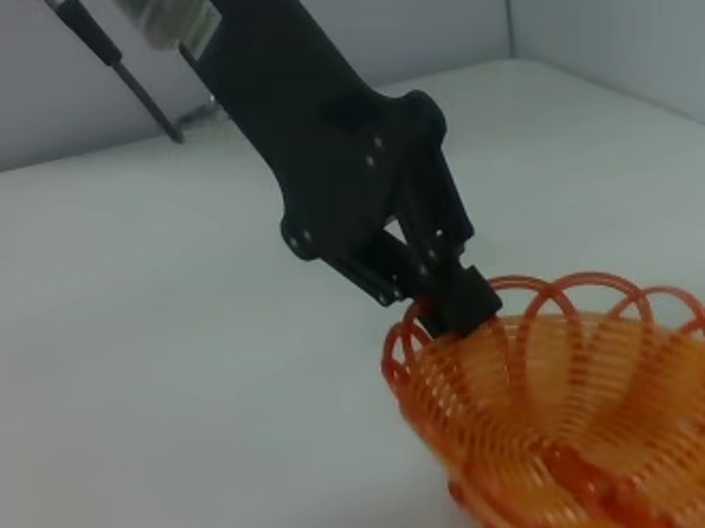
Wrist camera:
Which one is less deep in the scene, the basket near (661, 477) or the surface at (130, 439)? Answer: the basket near (661, 477)
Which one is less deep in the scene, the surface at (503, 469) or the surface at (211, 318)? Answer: the surface at (503, 469)
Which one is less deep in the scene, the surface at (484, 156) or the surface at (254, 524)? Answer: the surface at (254, 524)
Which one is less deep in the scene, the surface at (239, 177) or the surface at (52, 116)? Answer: the surface at (239, 177)
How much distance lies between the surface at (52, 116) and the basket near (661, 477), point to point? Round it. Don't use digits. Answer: fifty-eight centimetres
